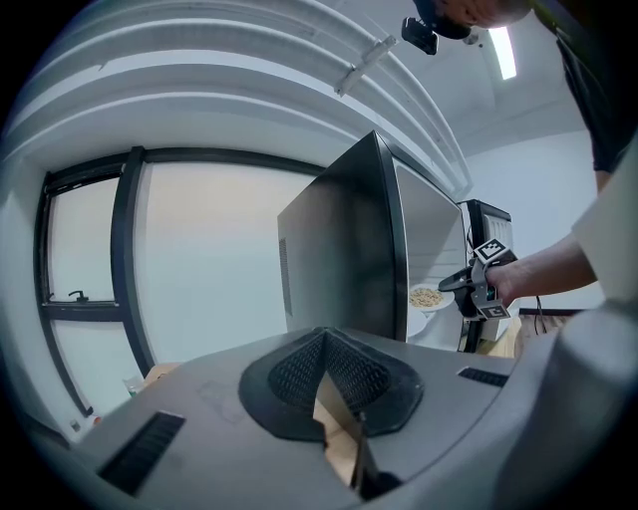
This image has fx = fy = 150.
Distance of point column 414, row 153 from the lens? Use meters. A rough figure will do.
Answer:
1.17 m
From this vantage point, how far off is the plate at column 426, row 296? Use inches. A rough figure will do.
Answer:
13 in
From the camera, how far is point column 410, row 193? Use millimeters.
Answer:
211 mm
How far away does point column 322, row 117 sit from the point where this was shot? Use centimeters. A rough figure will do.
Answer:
77 cm
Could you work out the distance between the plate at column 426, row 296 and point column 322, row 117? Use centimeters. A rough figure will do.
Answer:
111 cm
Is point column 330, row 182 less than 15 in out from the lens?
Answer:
yep
